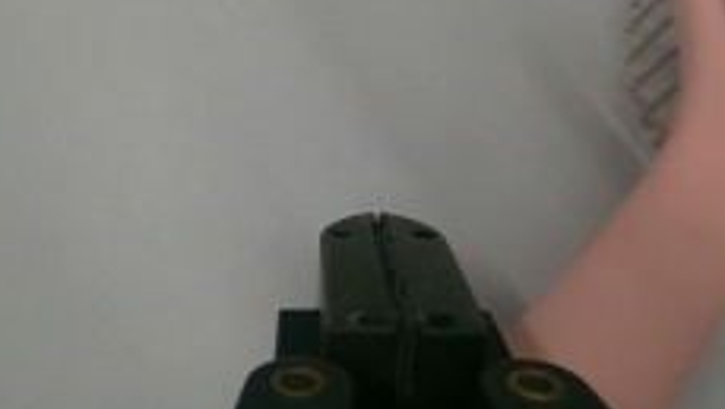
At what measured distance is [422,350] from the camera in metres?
0.07

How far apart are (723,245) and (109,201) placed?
4.12 inches

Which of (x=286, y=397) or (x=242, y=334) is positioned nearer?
(x=286, y=397)

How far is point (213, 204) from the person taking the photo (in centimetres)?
12.9

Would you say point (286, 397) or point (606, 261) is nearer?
point (286, 397)

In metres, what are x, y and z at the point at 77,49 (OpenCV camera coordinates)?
(-0.059, -0.032, 0.138)

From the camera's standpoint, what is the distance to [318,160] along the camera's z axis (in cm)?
13.2

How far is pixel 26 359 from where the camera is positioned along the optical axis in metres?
0.12

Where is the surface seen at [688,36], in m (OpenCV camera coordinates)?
(0.051, -0.026, 0.113)

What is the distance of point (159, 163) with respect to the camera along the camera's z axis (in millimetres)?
132

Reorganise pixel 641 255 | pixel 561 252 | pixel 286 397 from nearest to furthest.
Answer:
pixel 286 397 → pixel 641 255 → pixel 561 252

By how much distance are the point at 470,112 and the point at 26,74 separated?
0.09 metres

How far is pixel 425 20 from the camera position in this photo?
0.457 feet

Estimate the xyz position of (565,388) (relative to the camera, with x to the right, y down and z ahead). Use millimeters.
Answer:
(20, 18, 71)

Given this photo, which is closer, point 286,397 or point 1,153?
point 286,397

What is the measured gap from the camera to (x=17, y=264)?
0.13 m

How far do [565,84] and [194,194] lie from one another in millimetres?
74

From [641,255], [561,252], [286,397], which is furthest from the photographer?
[561,252]

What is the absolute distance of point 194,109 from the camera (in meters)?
0.14

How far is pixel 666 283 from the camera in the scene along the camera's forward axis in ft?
0.34

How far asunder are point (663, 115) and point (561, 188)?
2.4 cm

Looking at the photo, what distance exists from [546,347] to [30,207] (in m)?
0.10
